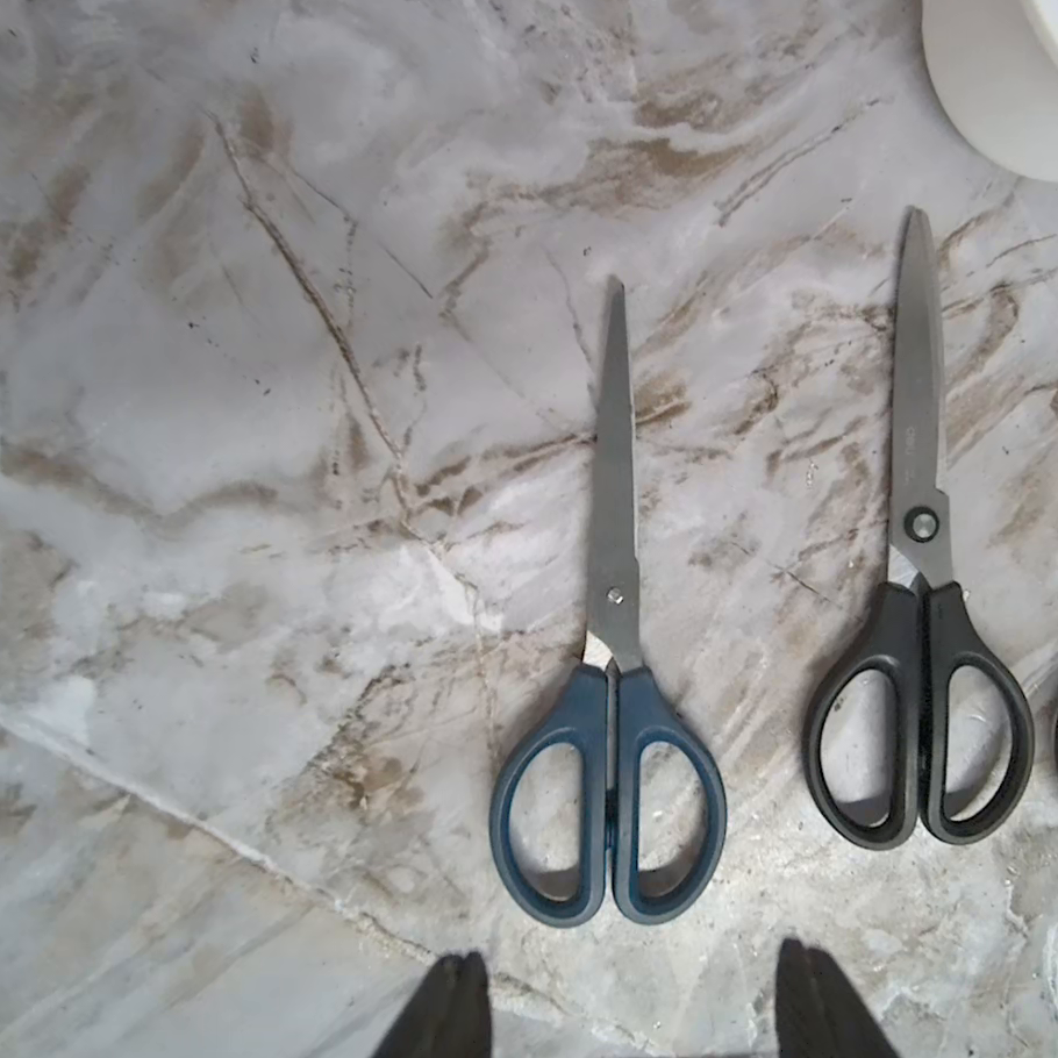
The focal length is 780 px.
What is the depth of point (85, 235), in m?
0.20
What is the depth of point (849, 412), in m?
0.22
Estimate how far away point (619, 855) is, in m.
0.22
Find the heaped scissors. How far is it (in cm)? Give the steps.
Location: (608, 715)
Edge pixels: (608, 313), (608, 877)
Apparent size = 877 - 313 = 564 px
True size ≈ 14.8 cm
Distance = focal length · true size / apparent size = 780 · 14.8 / 564 = 20.5 cm
